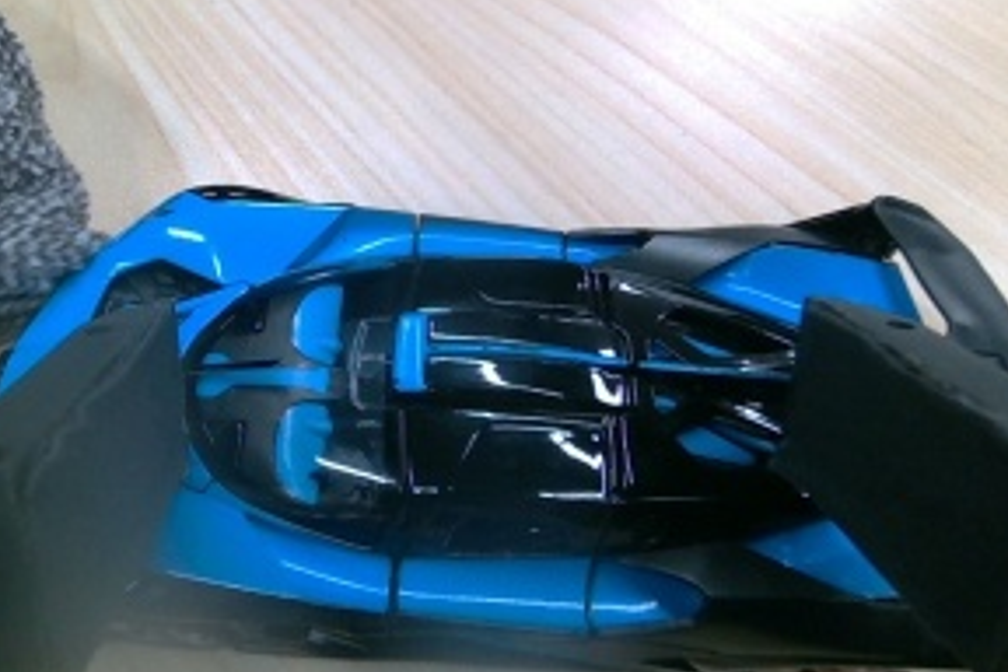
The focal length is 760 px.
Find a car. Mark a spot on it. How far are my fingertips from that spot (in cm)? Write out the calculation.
Where the fingertips would meet: at (475, 341), depth: about 11.2 cm
Car: at (481, 484), depth: about 9.5 cm
Ahead = object depth - fingertip depth = 9.5 - 11.2 = -1.7 cm
Right of the fingertips: about -0.1 cm
Down from the fingertips: about 1.7 cm
Straight-line distance = sqrt(ahead^2 + right^2 + down^2) = sqrt((-1.7)^2 + (-0.1)^2 + 1.7^2) = 2.4 cm
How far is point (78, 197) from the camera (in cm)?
12.5
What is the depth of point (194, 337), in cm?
11.1
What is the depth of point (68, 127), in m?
0.163
